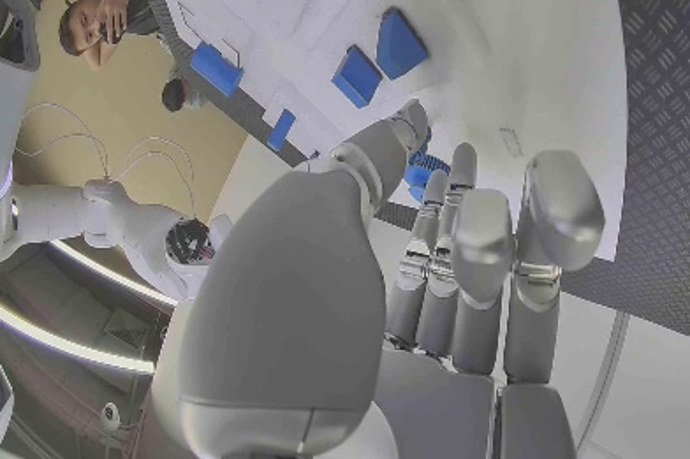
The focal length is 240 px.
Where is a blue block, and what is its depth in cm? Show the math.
Position in the image: (400, 50)
Edges: (380, 24), (411, 69)
Size in the image = sqrt((411 - 380)^2 + (69 - 24)^2) = 55 px
Physical size: about 2.0 cm
Depth = focal length * physical size / size in the image = 240 * 2.0 / 55 = 8.7 cm
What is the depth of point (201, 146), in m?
1.950
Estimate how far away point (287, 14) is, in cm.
12.0
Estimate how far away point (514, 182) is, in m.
0.145
